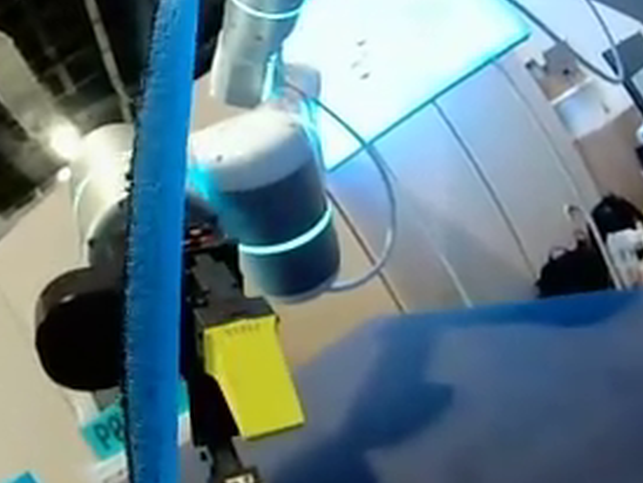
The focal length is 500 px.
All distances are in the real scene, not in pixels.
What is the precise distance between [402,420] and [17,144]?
25.220 ft

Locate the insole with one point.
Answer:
[167, 320]

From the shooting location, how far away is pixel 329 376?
0.785m

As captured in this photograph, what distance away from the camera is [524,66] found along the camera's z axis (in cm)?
271.0

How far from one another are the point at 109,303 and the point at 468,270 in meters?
2.345

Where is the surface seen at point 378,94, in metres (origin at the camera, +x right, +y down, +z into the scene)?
(0.248, -0.570, 1.883)

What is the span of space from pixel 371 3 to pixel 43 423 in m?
2.394

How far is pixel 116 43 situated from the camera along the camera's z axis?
5.989 metres

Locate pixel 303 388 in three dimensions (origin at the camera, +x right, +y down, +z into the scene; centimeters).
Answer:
(-2.5, 24.0, 79.7)

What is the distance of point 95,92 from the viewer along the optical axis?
6.712 meters

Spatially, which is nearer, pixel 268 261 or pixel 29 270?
pixel 268 261

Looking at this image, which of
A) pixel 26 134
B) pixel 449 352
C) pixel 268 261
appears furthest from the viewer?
pixel 26 134

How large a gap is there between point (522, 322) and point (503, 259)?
81.96 inches

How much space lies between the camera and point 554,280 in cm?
229.9

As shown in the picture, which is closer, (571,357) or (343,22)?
(571,357)

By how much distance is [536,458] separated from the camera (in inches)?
10.90

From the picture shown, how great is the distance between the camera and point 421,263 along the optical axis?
7.753 feet

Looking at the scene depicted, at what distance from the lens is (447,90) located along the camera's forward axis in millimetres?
1853
